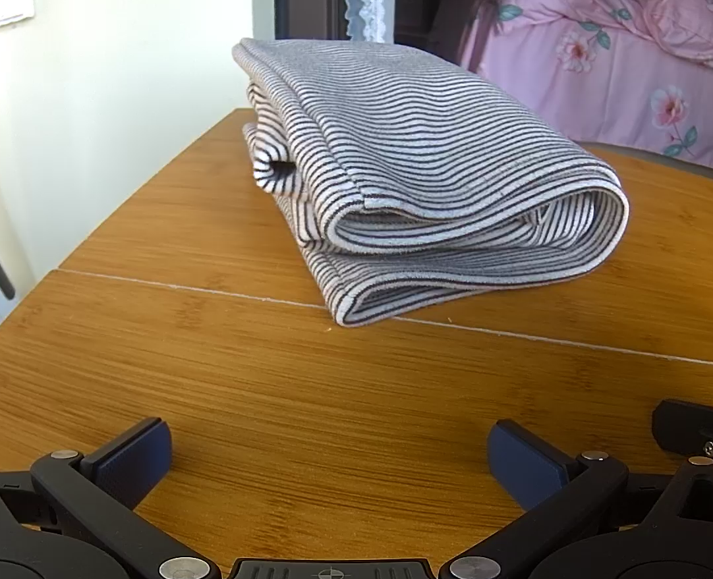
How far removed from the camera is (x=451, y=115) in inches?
9.20

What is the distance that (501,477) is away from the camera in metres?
0.133

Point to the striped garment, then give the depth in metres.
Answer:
(432,188), 0.201 metres

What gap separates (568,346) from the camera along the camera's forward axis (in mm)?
198

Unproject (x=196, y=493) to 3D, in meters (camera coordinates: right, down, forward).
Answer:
(-0.049, 0.064, 0.138)

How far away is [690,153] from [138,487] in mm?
1476

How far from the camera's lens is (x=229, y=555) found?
123mm

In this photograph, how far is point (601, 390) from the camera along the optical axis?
0.585 feet

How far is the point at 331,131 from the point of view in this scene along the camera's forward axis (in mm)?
196

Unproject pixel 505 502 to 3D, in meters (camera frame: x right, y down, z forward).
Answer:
(0.048, 0.067, 0.141)

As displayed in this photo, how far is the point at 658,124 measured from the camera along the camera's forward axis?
1080mm

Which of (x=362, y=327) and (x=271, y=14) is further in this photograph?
(x=271, y=14)

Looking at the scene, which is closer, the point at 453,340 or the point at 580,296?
the point at 453,340

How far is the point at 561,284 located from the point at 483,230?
64 mm

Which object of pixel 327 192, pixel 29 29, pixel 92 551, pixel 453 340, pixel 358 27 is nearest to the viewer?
pixel 92 551

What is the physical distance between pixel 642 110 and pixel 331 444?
1.293m

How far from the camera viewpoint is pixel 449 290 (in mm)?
218

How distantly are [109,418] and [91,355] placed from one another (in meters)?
0.038
